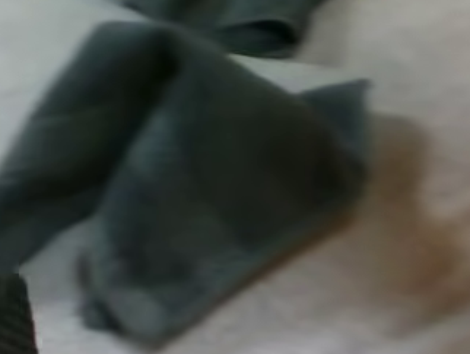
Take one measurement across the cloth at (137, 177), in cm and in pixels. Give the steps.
Physical span ≈ 17.2 cm
Endpoints: (18, 141), (317, 232)
Apparent span = √((317 − 18)² + (232 − 141)²) = 313 px
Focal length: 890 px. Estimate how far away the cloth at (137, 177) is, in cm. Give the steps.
Distance from the camera = focal length × physical span ÷ apparent span = 890 × 17.2 ÷ 313 = 48.9 cm
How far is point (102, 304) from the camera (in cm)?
46.7
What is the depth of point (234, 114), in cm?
48.0
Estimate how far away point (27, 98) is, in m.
0.603
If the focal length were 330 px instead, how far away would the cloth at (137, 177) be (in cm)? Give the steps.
Distance from the camera = focal length × physical span ÷ apparent span = 330 × 17.2 ÷ 313 = 18.1 cm
